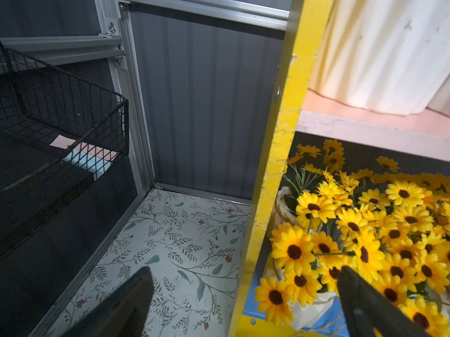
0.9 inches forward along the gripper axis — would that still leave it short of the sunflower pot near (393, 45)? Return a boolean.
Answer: true
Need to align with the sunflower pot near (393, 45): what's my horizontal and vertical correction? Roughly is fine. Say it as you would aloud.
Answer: right by three inches, up by four inches
